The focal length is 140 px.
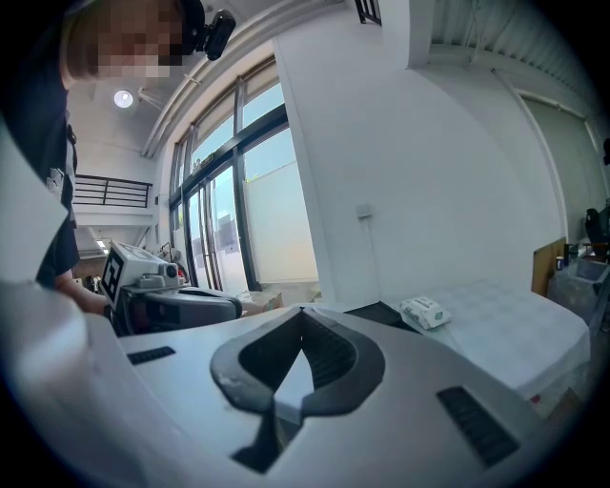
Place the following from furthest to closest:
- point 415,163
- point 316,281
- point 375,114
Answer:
point 316,281, point 375,114, point 415,163

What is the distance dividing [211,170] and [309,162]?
1891 mm

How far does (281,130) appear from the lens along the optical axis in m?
1.47

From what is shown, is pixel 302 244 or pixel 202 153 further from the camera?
pixel 202 153

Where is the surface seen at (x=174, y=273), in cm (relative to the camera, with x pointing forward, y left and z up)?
(15.7, 18.1, -4.5)

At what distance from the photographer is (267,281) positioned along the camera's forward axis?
158.2 cm

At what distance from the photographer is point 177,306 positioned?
0.11 metres

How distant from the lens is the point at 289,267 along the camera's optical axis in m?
1.45

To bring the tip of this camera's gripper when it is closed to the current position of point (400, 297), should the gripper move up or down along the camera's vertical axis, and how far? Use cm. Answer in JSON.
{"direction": "down", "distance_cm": 30.5}

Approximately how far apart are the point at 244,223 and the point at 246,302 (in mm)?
930

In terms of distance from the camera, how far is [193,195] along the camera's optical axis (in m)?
2.21

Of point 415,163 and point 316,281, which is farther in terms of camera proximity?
point 316,281

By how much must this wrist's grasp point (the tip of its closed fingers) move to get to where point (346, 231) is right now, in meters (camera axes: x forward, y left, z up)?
(0.794, -0.268, 0.114)

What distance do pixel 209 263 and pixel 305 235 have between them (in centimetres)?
164.7

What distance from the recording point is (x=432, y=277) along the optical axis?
69.2 cm

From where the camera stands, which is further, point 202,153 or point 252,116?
point 202,153

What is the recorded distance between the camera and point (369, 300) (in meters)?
0.85

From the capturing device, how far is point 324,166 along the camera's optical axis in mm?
935

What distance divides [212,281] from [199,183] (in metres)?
1.67

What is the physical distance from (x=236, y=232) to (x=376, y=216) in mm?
1589

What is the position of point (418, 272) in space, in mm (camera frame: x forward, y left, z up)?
(727, -682, -190)

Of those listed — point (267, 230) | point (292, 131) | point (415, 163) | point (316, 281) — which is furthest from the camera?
point (267, 230)

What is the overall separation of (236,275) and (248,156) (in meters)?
1.60

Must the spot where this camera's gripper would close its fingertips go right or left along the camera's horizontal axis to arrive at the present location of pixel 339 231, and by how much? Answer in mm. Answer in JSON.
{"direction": "right", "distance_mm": 228}

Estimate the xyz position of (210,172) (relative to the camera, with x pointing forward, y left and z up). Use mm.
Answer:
(1948, 1542, 1109)

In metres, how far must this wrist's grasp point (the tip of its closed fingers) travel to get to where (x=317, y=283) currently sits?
1.29

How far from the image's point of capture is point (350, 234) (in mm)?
892
